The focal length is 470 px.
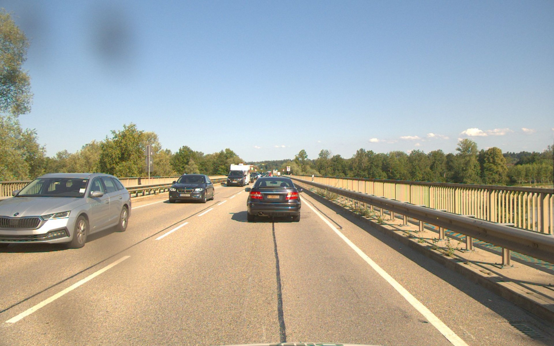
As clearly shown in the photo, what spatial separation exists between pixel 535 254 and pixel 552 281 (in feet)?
2.39

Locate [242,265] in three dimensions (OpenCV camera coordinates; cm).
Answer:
(-67, 157, 809)

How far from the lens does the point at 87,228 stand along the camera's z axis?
9735 mm

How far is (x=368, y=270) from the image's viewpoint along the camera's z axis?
24.7 feet

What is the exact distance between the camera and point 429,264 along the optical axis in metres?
8.04

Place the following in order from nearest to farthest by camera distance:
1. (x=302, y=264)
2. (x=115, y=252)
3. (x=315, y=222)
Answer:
1. (x=302, y=264)
2. (x=115, y=252)
3. (x=315, y=222)

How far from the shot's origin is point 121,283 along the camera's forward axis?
21.8 feet

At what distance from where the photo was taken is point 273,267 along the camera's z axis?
7.83 meters

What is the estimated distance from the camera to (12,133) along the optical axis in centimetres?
3205

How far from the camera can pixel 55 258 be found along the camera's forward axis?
8.74m

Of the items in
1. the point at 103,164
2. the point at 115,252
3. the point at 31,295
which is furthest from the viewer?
the point at 103,164

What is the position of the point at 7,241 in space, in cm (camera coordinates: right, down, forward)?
(-521, 128, 884)

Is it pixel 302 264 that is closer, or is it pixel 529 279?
pixel 529 279

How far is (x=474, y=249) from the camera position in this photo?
8.14 m

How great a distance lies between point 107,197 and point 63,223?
5.29 feet

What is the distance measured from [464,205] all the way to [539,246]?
5846 mm

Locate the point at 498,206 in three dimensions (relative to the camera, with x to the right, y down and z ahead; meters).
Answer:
(4.43, 0.71, 9.51)

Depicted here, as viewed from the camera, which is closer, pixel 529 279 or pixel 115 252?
pixel 529 279

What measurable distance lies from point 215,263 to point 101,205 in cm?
375

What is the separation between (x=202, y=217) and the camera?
16871mm

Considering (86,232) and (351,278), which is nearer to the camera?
(351,278)

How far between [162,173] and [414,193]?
106 ft

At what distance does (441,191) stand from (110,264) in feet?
28.6
